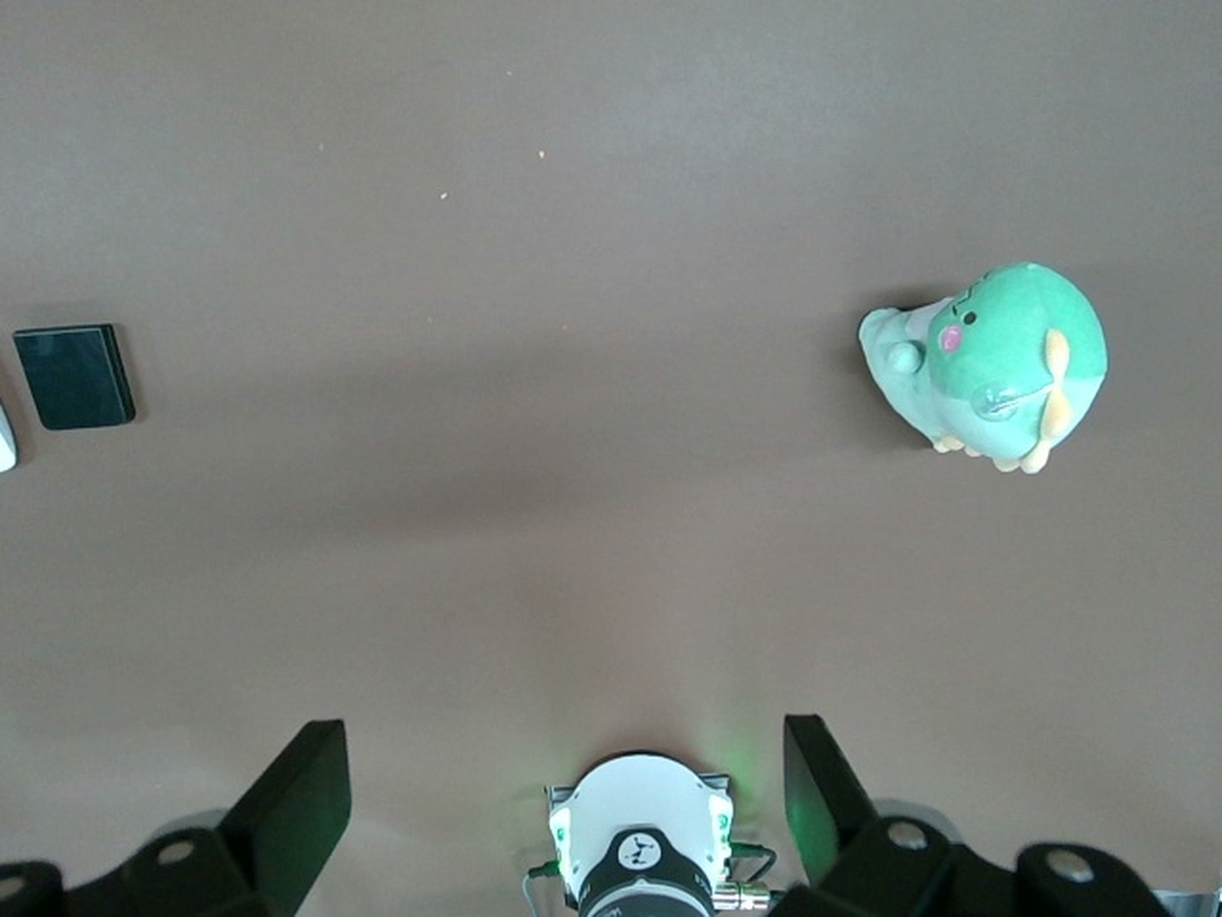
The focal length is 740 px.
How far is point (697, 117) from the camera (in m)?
0.55
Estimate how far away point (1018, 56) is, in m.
0.54
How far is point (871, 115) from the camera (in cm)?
55.2
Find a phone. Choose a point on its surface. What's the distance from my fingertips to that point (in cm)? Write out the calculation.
Where the fingertips would meet: pixel (567, 730), depth: about 16.4 cm
Phone: pixel (75, 377), depth: about 59.9 cm
Ahead = object depth - fingertip depth = 59.9 - 16.4 = 43.5 cm
Right of the fingertips: about -43.2 cm
Down from the fingertips: about -12.9 cm
Straight-line distance = sqrt(ahead^2 + right^2 + down^2) = sqrt(43.5^2 + (-43.2)^2 + (-12.9)^2) = 62.6 cm
